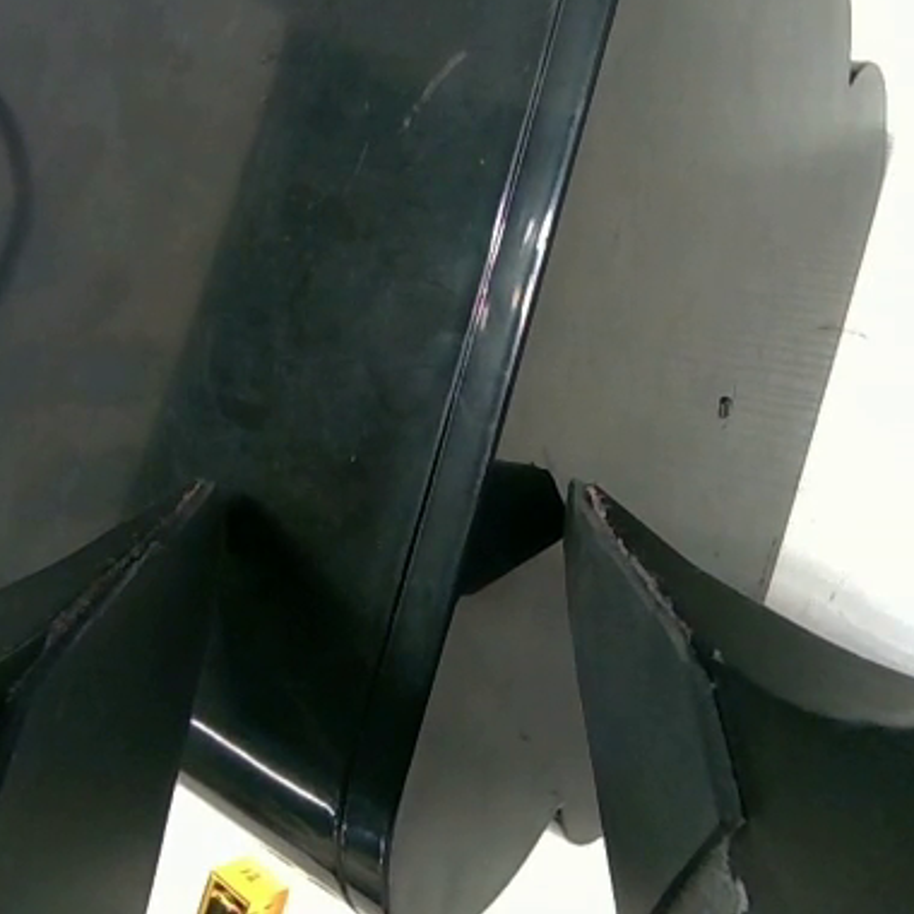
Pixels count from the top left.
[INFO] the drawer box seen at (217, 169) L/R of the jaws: left
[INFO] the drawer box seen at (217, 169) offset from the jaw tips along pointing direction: 2.0 inches
